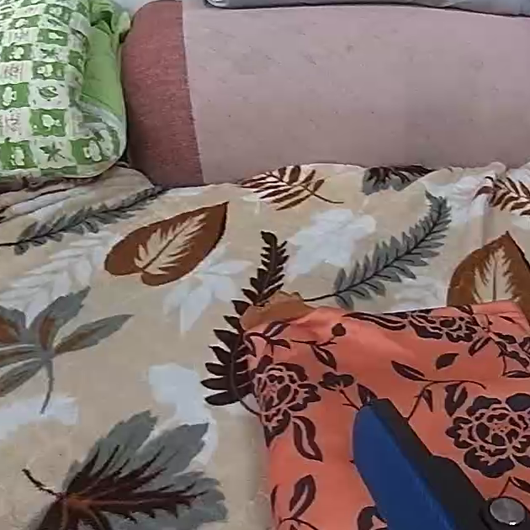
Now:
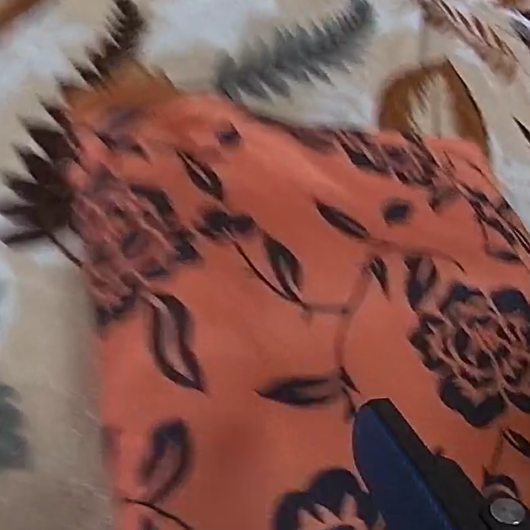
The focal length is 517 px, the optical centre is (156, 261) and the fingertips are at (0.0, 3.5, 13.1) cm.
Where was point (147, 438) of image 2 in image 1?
[292, 486]
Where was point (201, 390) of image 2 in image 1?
[320, 460]
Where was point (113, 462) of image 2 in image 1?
[275, 505]
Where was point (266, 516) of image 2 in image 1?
[354, 520]
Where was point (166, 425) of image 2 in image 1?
[302, 479]
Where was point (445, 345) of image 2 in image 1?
[470, 433]
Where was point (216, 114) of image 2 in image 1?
[332, 319]
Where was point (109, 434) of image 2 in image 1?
[273, 495]
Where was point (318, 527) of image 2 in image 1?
[382, 525]
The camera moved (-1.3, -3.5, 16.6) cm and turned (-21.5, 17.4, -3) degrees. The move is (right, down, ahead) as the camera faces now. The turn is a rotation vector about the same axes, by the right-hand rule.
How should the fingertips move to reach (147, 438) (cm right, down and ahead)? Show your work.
Same point in image 1: (292, 486)
Lens distortion: too large to triangulate
Depth: about 15.7 cm
Right of the camera: about -0.3 cm
Down from the camera: about 5.6 cm
From the fingertips = (right, down, depth) - fingertips = (-0.3, 5.6, 15.7) - (0.0, 3.5, 13.1) = (-0.3, 2.1, 2.6) cm
Between the fingers? no
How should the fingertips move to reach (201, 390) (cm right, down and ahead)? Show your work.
Same point in image 1: (320, 460)
Lens distortion: too large to triangulate
Depth: about 15.9 cm
Right of the camera = (x - centre x) * depth / focal length = (201 - 156) * 15.9 / 517 = 1.4 cm
Down from the camera = (y - centre y) * depth / focal length = (390 - 261) * 15.9 / 517 = 4.0 cm
From the fingertips = (right, down, depth) - fingertips = (1.4, 4.0, 15.9) - (0.0, 3.5, 13.1) = (1.4, 0.5, 2.8) cm
Between the fingers? no
